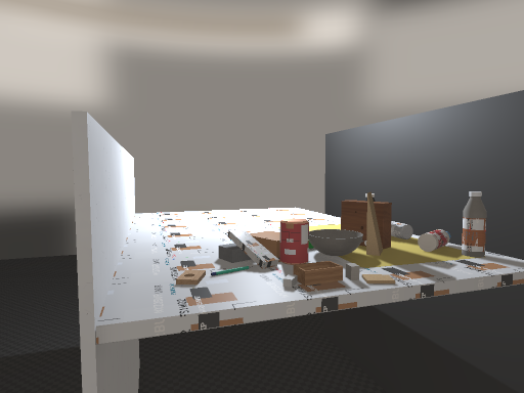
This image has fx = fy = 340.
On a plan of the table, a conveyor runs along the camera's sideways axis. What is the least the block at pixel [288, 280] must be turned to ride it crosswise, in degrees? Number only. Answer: 25
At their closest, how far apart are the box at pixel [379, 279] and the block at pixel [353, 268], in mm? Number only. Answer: 10
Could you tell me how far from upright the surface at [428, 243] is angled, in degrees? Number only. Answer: 0
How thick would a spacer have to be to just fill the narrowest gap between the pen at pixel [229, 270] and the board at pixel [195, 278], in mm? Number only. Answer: 13
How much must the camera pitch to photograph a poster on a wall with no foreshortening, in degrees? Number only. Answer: 4
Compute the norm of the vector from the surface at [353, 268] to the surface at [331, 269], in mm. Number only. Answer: 52
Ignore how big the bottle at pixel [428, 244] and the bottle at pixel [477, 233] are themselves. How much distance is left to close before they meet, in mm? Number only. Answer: 52
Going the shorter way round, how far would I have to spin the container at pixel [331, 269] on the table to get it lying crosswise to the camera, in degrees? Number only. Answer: 22
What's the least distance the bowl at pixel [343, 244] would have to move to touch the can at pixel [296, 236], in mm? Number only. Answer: 40
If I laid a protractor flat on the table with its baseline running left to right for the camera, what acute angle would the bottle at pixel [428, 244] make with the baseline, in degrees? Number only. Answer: 44
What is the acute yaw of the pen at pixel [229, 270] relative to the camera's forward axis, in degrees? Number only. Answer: 55
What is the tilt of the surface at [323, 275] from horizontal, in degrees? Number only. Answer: 90
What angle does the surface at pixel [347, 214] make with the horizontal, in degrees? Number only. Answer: 90
